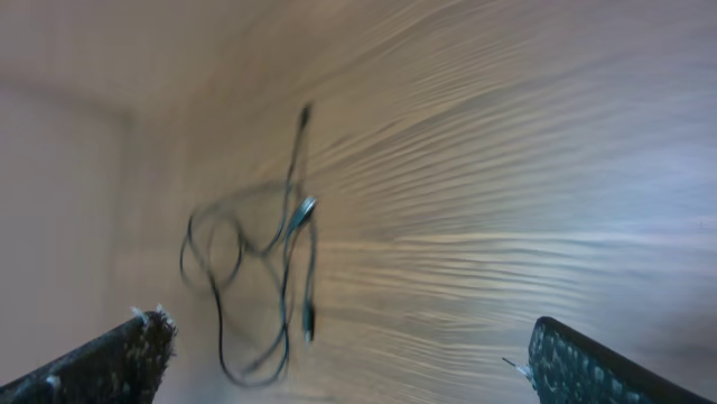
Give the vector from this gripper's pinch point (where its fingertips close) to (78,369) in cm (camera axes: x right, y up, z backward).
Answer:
(-5.0, 0.4, 3.0)

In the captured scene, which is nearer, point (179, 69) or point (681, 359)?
point (681, 359)

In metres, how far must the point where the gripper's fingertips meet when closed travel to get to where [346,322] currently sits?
0.30

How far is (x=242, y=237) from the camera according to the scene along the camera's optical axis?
0.54 meters

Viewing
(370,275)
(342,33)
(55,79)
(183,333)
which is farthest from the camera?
(55,79)

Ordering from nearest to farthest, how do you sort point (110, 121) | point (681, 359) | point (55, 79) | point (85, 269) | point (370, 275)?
point (681, 359), point (370, 275), point (55, 79), point (85, 269), point (110, 121)

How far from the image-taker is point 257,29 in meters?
0.60

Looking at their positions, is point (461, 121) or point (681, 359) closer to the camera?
point (681, 359)

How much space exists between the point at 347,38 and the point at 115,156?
2.809 ft

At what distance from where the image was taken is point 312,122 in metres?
0.47

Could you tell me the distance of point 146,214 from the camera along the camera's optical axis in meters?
0.84

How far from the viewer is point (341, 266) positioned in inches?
15.77

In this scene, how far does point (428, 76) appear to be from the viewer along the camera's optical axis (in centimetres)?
35.8

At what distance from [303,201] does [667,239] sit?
1.158 feet

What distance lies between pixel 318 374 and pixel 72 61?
32.17 inches

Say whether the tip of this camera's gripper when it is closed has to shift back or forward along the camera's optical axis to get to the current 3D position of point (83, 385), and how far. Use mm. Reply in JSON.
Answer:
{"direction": "back", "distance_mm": 31}

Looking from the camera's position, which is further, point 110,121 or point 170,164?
point 110,121

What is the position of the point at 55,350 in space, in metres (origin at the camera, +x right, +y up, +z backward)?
(-0.728, -0.365, -0.874)

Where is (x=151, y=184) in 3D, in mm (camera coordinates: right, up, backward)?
(-473, 36, -840)

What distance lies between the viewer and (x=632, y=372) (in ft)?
0.21

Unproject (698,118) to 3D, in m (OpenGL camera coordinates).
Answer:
(0.209, 0.050, -0.220)

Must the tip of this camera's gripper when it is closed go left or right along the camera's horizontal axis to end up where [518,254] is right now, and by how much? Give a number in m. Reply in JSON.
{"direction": "right", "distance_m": 0.125}

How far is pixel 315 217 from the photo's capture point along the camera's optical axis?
44.0 centimetres

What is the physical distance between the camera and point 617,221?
0.24m

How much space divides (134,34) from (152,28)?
45 millimetres

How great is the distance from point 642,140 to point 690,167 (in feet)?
0.10

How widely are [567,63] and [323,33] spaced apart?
31.4cm
